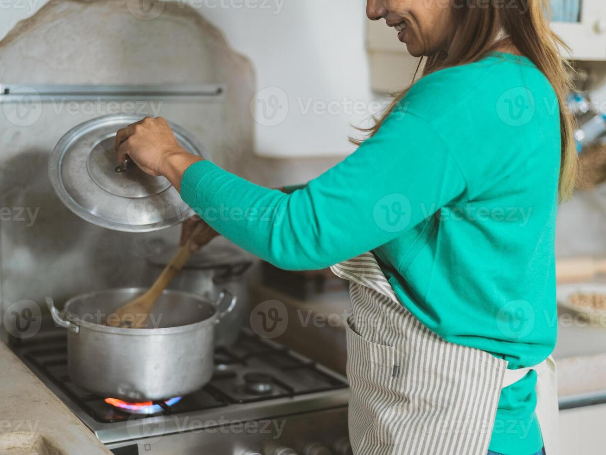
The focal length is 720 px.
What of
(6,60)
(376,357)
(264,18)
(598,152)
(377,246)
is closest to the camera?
(377,246)

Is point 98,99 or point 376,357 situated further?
point 98,99

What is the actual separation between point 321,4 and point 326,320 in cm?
73

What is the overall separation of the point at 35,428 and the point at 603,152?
5.39ft

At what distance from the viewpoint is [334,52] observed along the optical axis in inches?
66.5

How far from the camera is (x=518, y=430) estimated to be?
35.6 inches

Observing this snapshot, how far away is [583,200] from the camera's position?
2051mm

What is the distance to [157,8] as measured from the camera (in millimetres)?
1479

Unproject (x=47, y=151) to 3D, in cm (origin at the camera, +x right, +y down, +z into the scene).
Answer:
(-50, -15, 141)

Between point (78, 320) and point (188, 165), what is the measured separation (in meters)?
0.39

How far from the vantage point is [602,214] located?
6.86 ft

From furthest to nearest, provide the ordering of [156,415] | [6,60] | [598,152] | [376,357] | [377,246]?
[598,152] → [6,60] → [156,415] → [376,357] → [377,246]

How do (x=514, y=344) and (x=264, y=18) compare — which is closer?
(x=514, y=344)

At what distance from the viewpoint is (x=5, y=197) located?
1380 millimetres

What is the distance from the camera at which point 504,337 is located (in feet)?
2.78

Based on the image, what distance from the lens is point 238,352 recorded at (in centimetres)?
144

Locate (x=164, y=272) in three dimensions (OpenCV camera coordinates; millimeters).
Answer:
(-242, 78, 1264)

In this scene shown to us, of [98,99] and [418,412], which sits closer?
[418,412]

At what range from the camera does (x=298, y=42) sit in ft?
5.40

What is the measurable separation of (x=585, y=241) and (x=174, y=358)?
1414 millimetres

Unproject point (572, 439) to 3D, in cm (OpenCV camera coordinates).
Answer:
(47, 37, 127)

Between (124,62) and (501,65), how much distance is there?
914 mm

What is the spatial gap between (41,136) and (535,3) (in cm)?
97
